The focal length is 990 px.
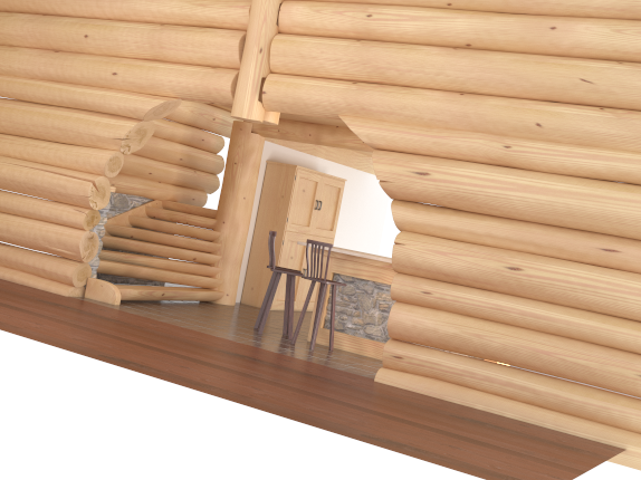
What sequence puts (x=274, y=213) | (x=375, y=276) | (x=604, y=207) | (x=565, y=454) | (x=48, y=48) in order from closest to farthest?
1. (x=565, y=454)
2. (x=604, y=207)
3. (x=375, y=276)
4. (x=48, y=48)
5. (x=274, y=213)

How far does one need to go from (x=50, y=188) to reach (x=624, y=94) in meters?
7.32

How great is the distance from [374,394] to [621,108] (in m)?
3.72

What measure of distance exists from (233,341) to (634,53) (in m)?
5.38

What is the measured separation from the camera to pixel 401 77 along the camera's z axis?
1086 centimetres

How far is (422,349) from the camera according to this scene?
1050 centimetres

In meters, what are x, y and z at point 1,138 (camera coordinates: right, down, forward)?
(-4.47, -1.42, 13.70)

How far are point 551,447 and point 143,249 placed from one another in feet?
26.2

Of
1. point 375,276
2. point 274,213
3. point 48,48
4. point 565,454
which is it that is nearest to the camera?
point 565,454

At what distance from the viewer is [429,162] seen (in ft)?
34.7

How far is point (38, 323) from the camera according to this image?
32.9 ft

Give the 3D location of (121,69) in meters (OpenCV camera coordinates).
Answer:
(-2.57, -2.19, 12.63)

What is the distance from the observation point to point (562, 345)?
9.79 meters

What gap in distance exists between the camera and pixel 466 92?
1061 centimetres

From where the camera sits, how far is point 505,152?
10.2 meters

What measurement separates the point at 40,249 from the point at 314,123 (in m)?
4.60

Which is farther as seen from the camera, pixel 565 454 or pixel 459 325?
pixel 459 325

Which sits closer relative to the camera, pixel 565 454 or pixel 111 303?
pixel 565 454

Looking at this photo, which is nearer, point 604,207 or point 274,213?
point 604,207

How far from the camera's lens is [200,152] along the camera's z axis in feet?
55.0

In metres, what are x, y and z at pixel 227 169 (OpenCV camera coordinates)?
(-1.49, -1.13, 15.72)

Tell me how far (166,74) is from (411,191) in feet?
12.1

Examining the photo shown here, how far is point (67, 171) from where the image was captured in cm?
1301
